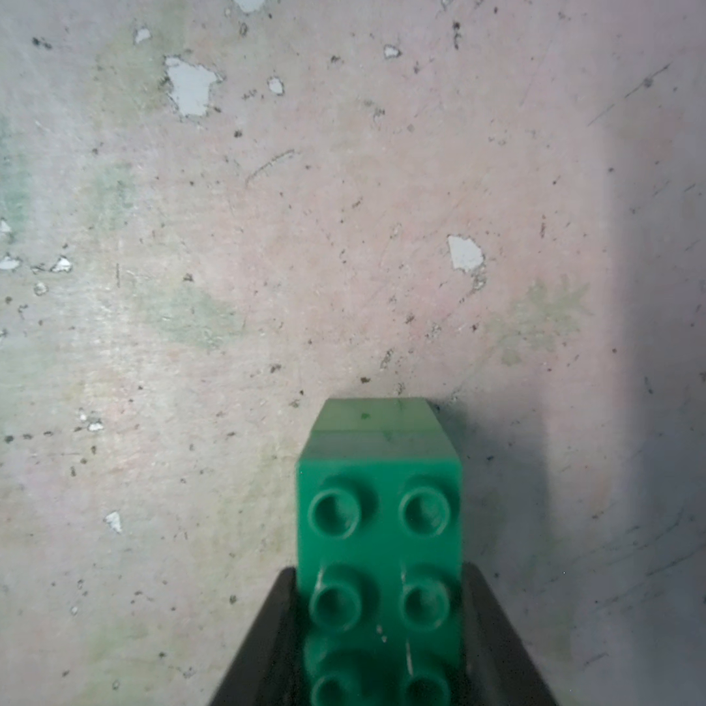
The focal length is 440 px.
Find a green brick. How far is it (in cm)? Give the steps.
Pixel: (377, 468)
Edge pixels: (298, 555), (461, 555)
Size in pixels = 461 - 298 = 163 px
True size ≈ 3.0 cm
Distance = focal length × true size / size in pixels = 440 × 3.0 / 163 = 8.1 cm
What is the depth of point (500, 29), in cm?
13.3
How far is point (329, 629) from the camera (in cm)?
7.7
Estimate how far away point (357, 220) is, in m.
0.14
